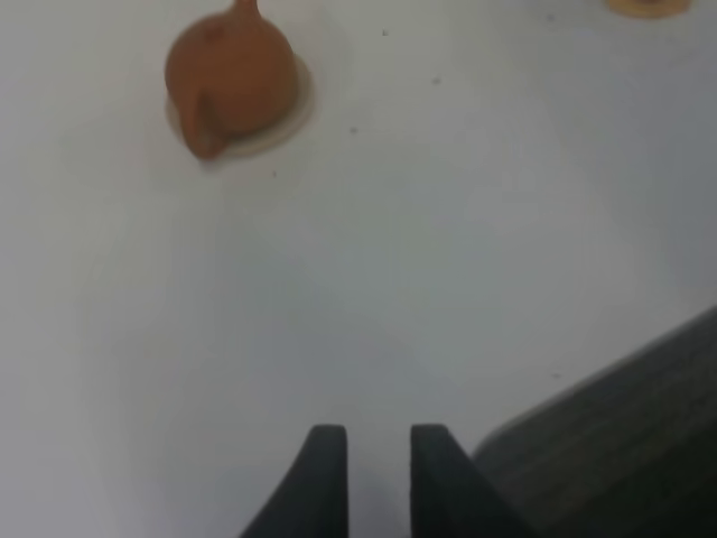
Prompt: Compare the point at (234, 453) with the point at (178, 251): which one is closer to the camera? Reply in plain English.
Response: It looks like the point at (234, 453) is nearer.

Prompt: How much distance lies between the point at (303, 397) and the point at (235, 478), point to point? Reply in plain English.
Response: That's roughly 50 mm.

Prompt: How far is the point at (303, 397) from me, looking through this camera? Reply in plain English.
Response: Somewhere near 349 mm.

Prompt: I'm wondering how far the point at (625, 198) is from the point at (252, 473). Reply in plain English.
Response: Best guess: 241 mm.

Prompt: What distance is there between the point at (178, 251) and the point at (234, 453)? Reply in plain English.
Response: Roughly 126 mm.

Prompt: How far back from the lens is the point at (235, 478)? Reply in plain English.
Response: Maybe 338 mm.

